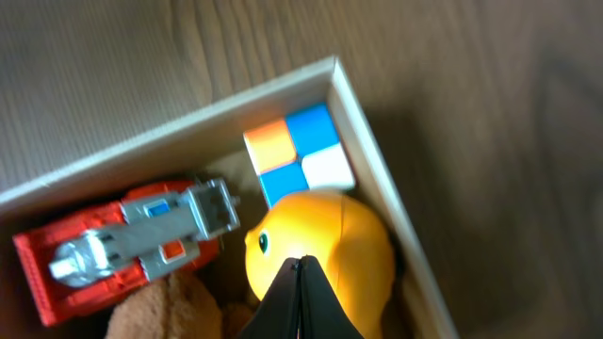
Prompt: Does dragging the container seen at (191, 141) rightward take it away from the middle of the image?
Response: no

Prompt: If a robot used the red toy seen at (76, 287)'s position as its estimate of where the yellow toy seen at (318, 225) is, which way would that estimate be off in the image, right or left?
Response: left

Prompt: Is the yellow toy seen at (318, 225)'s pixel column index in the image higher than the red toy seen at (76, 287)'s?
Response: yes

